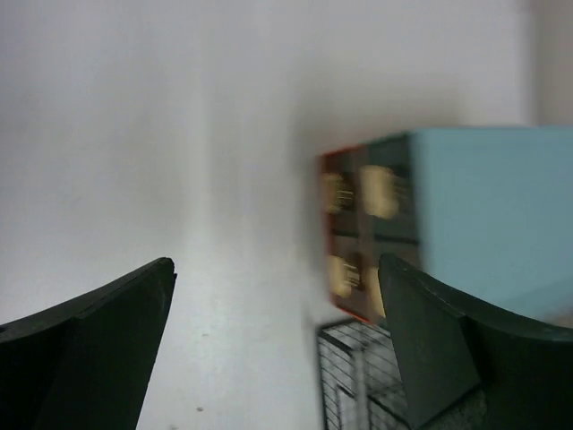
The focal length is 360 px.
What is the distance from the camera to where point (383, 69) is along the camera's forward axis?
414 mm

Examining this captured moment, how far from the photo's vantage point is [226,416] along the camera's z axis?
34.3cm

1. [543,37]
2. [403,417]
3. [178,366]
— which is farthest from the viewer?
[543,37]

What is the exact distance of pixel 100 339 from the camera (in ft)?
0.298

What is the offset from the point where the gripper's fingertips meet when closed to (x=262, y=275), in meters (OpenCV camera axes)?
(-0.020, 0.039, 0.207)

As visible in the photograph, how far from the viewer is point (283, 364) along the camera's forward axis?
0.367 meters

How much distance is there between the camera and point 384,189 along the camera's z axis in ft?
0.875

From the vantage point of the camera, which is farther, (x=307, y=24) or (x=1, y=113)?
(x=307, y=24)

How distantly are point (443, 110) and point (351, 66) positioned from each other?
145 mm

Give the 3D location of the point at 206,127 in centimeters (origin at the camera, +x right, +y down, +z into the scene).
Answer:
(-7.7, -8.4, 33.2)

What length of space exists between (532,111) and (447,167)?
1.249 ft

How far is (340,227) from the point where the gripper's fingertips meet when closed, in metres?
0.197

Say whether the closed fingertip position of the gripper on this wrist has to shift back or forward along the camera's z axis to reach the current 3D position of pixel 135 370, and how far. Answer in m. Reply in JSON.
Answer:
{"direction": "back", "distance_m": 0.039}

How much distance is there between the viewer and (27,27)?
0.902 ft

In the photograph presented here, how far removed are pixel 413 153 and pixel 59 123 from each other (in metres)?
0.277

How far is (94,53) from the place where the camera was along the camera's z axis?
29.4cm

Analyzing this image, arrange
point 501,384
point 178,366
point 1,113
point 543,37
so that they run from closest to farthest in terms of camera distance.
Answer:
point 501,384, point 1,113, point 178,366, point 543,37

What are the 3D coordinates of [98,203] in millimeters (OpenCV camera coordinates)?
(-160, -12, 296)

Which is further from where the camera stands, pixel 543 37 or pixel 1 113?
pixel 543 37

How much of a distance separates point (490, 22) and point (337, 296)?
17.24 inches

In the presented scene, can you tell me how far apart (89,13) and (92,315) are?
306mm

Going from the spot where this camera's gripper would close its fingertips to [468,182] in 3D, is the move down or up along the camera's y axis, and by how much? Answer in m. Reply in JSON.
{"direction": "up", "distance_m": 0.046}

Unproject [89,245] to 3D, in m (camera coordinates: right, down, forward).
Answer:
(-0.166, 0.023, 0.293)

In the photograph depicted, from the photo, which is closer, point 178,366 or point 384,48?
point 178,366

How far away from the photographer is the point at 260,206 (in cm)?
35.4

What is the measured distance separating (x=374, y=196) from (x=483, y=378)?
20.8cm

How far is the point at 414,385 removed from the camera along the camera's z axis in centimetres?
10.9
